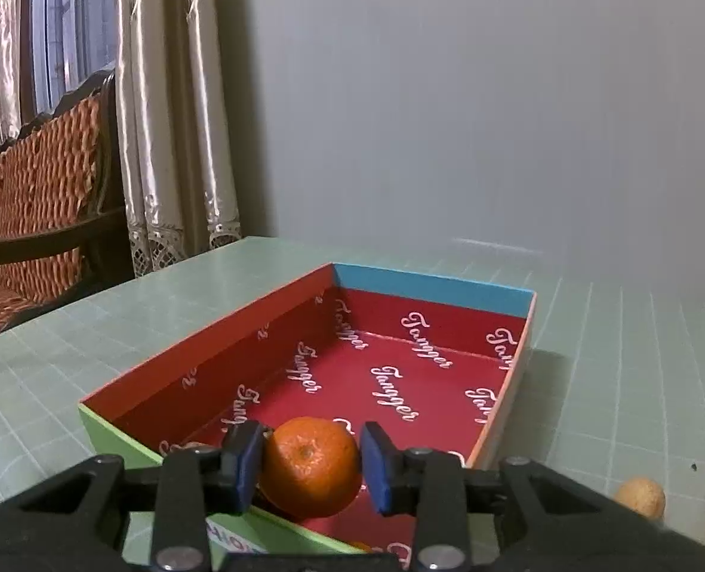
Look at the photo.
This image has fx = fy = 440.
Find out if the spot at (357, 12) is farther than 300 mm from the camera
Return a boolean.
true

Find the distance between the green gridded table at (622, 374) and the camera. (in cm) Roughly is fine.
about 29 cm

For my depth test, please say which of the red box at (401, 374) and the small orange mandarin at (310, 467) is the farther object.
the red box

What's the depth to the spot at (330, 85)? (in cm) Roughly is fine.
about 65 cm

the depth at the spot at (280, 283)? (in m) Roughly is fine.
about 0.51 m

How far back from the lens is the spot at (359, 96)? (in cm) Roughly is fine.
about 63 cm

